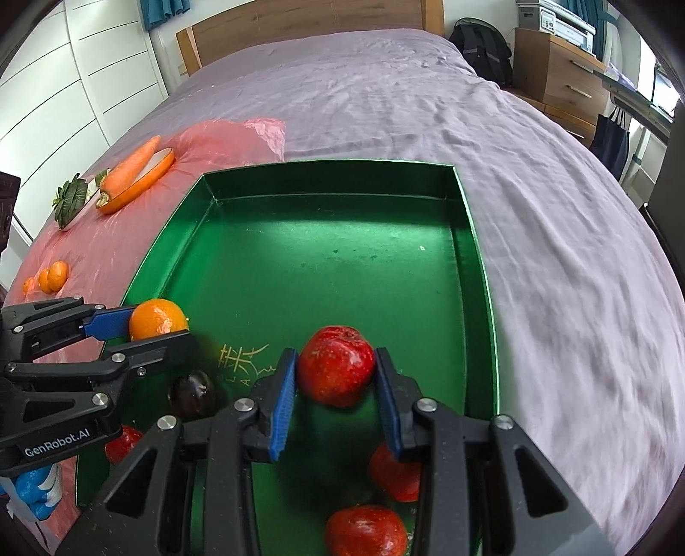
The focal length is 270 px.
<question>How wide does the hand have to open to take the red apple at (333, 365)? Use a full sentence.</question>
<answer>The true width of the red apple at (333, 365) is 3.2 cm.</answer>
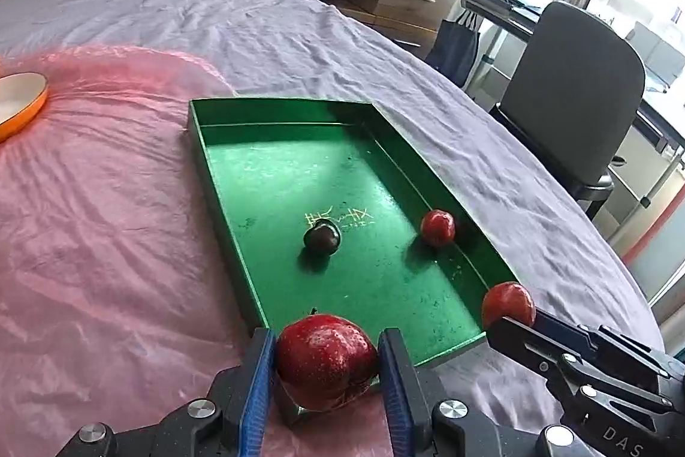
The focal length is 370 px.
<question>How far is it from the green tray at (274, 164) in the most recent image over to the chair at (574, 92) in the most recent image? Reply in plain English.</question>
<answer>Straight-line distance, the green tray at (274, 164) in the most recent image to the chair at (574, 92) in the most recent image: 93.4 cm.</answer>
